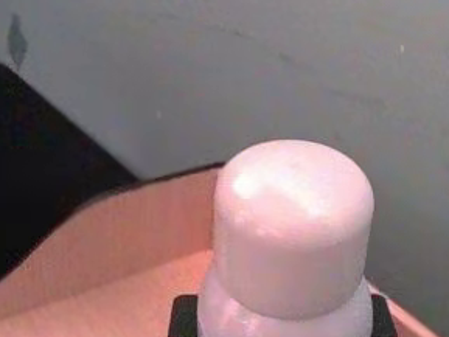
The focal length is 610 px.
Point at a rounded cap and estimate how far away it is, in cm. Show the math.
Pixel: (291, 201)
Opposite edges: (276, 317), (303, 142)
Size in the image = √((303 − 276)² + (317 − 142)²) = 177 px
True size ≈ 3.8 cm
Depth = focal length × true size / size in the image = 610 × 3.8 / 177 = 13.1 cm
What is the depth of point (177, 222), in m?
0.341
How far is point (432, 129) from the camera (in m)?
0.324
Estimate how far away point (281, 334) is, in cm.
12.7
